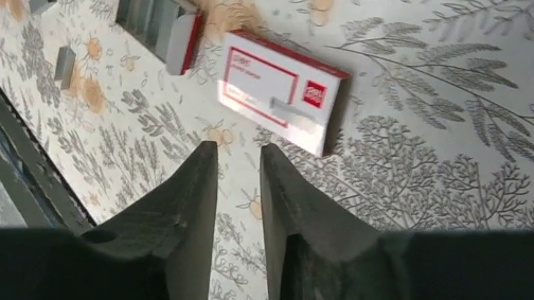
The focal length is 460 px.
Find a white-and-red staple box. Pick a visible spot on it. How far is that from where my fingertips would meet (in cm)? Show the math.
Where the fingertips would meet: pixel (238, 154), depth ≈ 14.9 cm
White-and-red staple box: pixel (278, 87), depth ≈ 21.1 cm
Ahead = object depth - fingertip depth = 21.1 - 14.9 = 6.2 cm
Right of the fingertips ≈ 1.8 cm
Down from the fingertips ≈ -2.3 cm
Straight-line distance = √(ahead² + right² + down²) = √(6.2² + 1.8² + (-2.3)²) = 6.9 cm
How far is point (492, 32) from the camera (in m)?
0.15
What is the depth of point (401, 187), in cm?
19.0
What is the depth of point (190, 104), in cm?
27.7
